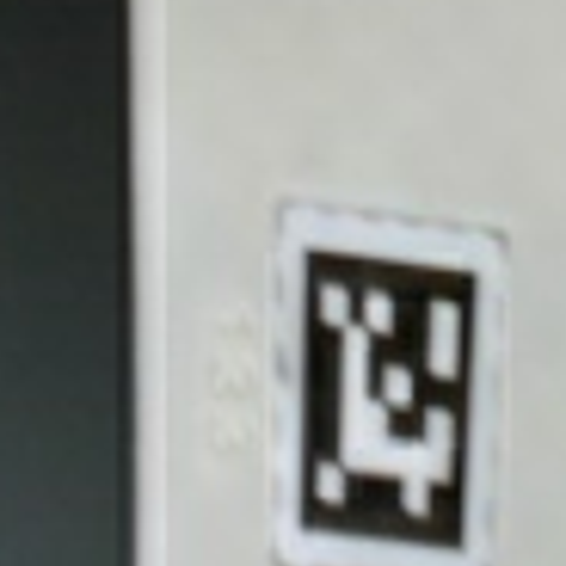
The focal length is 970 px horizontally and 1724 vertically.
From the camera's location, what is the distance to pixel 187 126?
0.111 m

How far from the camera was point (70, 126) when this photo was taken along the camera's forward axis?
0.145m

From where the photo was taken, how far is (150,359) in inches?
4.56

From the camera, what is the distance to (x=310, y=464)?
0.115m

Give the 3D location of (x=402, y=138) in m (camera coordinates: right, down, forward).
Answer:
(0.013, -0.009, 0.108)

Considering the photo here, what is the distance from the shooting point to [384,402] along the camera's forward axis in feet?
0.371

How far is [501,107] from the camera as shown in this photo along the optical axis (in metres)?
0.106

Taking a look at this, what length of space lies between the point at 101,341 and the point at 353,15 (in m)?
0.059

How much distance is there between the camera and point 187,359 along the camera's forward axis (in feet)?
0.377

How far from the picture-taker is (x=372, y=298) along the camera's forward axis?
11.1cm

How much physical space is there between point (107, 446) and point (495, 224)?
0.069m

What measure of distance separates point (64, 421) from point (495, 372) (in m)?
0.071

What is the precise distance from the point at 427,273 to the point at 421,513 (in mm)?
17

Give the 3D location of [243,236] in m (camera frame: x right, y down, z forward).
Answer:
(-0.004, -0.003, 0.112)

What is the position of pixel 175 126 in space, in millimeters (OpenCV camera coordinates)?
(-12, -10, 111)

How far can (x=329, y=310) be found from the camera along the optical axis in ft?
0.368

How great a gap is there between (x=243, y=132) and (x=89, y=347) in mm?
49

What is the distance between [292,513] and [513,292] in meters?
0.030
